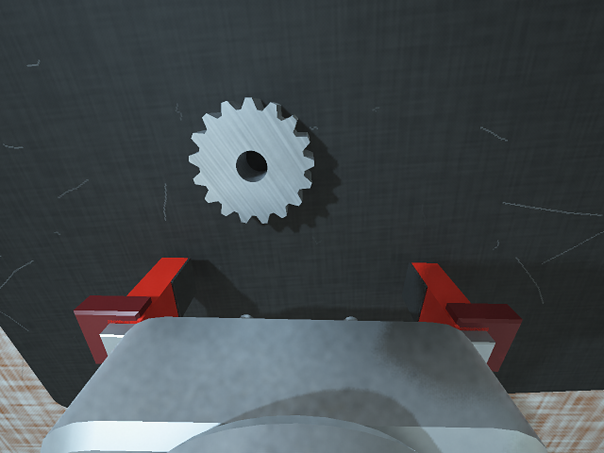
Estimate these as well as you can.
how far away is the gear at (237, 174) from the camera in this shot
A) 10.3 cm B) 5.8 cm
A
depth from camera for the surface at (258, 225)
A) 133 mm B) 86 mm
A
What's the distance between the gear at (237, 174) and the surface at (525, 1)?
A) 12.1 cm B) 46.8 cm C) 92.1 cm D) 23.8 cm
A
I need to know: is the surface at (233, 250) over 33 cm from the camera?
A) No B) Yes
A
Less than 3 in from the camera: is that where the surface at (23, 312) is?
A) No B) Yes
A
